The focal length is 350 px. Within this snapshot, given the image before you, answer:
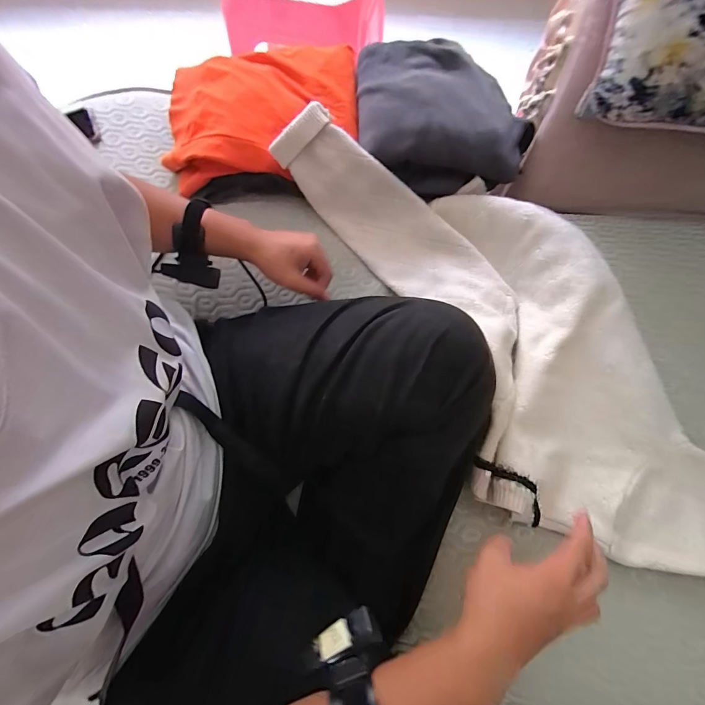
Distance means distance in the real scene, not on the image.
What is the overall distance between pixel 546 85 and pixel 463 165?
23.3 cm

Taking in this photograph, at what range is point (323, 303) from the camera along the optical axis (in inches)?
17.15

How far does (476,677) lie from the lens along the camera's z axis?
26.6 centimetres

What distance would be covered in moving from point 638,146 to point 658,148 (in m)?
0.027

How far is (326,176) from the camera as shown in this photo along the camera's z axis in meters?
0.540

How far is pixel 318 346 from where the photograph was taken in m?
0.383

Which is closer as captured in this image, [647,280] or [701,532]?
[701,532]

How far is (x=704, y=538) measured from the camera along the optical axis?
0.433 meters

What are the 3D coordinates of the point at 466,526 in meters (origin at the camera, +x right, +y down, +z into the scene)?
(0.153, 0.233, 0.467)

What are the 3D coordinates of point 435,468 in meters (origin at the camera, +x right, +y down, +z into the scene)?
(0.093, 0.129, 0.388)

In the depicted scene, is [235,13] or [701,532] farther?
[235,13]

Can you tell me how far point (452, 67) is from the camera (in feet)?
1.818

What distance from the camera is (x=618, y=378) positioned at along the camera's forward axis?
477mm

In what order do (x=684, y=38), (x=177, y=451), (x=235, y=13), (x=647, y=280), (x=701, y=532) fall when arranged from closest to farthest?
(x=177, y=451) → (x=684, y=38) → (x=701, y=532) → (x=647, y=280) → (x=235, y=13)

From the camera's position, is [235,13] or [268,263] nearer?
[268,263]

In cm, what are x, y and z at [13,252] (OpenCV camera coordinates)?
(-16.8, -4.9, 17.2)

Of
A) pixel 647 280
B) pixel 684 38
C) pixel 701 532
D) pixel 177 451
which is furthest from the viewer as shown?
pixel 647 280

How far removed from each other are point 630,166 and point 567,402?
1.382 feet

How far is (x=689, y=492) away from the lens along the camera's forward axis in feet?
1.480

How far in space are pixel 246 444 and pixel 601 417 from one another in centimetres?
46.6

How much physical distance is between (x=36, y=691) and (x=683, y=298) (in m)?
0.833

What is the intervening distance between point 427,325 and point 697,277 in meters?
0.539

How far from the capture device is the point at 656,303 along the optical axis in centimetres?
55.3
